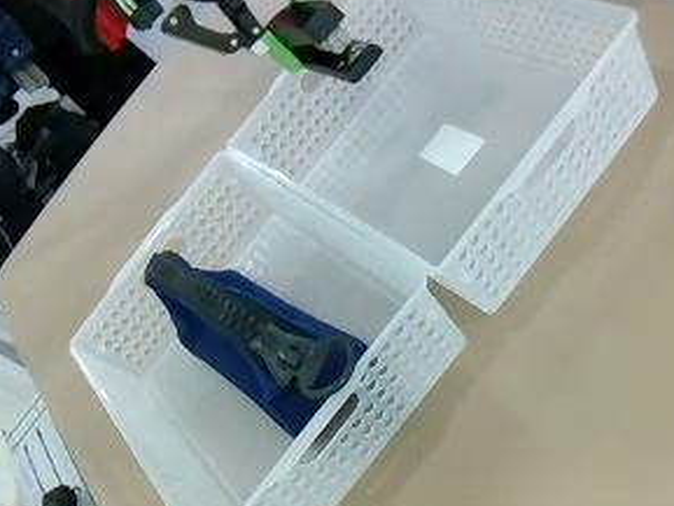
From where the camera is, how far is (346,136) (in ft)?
2.371

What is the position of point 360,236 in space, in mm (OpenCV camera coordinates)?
(15, -11, 546)

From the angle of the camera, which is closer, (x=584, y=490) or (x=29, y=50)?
(x=584, y=490)

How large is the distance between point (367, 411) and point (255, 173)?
0.781 ft

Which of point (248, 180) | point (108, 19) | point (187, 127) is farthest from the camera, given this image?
point (108, 19)

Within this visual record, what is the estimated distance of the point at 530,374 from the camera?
0.494 metres

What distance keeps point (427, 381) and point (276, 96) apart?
0.976 feet

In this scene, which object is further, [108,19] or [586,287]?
[108,19]

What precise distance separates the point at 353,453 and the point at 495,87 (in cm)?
30.9

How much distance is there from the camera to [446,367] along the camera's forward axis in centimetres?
53.5

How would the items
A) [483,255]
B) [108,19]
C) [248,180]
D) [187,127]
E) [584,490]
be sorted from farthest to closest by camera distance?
[108,19], [187,127], [248,180], [483,255], [584,490]

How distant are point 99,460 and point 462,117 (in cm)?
42.2

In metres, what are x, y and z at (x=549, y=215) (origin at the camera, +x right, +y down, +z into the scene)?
(0.133, -0.024, 0.522)

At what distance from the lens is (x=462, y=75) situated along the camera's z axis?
0.680 metres

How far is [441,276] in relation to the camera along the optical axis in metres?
0.484

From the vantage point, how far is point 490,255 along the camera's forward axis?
0.504m

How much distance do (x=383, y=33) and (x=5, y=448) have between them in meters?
0.748

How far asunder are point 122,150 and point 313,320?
49.0cm

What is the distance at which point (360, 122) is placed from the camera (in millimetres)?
723

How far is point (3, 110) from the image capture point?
206.6 centimetres

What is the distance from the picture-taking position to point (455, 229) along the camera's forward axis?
1.946ft

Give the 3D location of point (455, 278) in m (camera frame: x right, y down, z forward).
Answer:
(0.070, 0.015, 0.492)

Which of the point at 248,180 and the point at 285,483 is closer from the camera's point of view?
the point at 285,483
